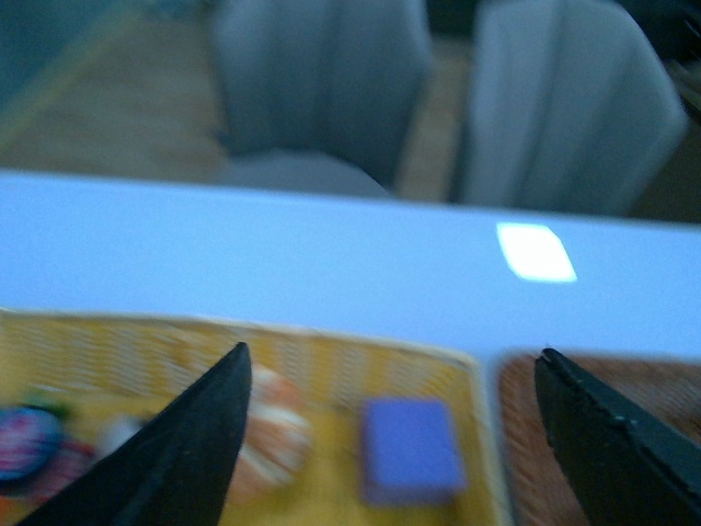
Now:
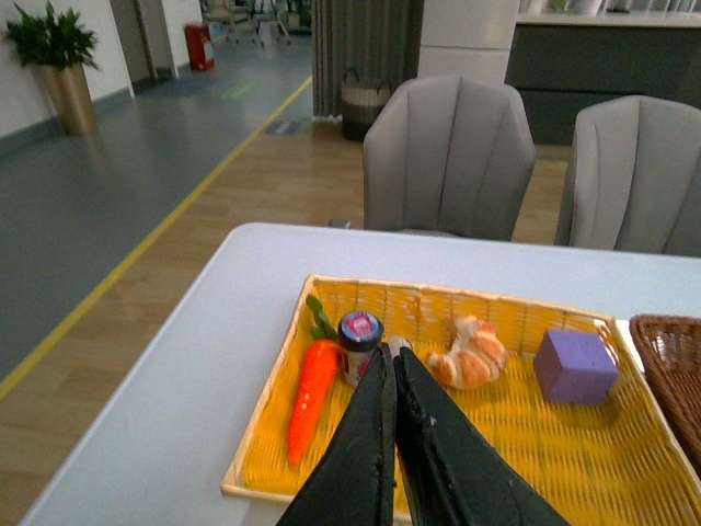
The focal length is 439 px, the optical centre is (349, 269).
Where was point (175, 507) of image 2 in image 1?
out of view
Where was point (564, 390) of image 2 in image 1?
[381, 500]
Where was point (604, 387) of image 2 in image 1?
[439, 496]
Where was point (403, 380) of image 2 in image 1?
on the gripper
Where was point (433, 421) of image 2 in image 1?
on the gripper
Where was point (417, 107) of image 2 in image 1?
out of view
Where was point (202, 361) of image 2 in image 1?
out of view
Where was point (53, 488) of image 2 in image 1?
out of view
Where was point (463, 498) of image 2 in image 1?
on the gripper
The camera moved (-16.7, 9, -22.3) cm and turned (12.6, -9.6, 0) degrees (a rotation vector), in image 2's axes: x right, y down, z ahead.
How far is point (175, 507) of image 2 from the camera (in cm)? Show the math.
Match in image 1: out of view, so can't triangulate
Estimated depth ~ 40.7 cm
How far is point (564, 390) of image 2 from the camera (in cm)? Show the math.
Match in image 1: (381, 500)
Lens distortion: small
With the camera's turn undone = (381, 500) rotated by (-12.6, 9.6, 0) degrees = (469, 652)
Parallax in y = 652 - 390 = 262 px
Pixels from centre = 652 - 269 = 383 px
Depth = (focal length * move down - pixels from centre * move ahead) / parallax = (439 * 9 - 383 * (-22.3)) / 262 = (3951 - (-8540.9)) / 262 = 12491.9 / 262 = 47.7 cm
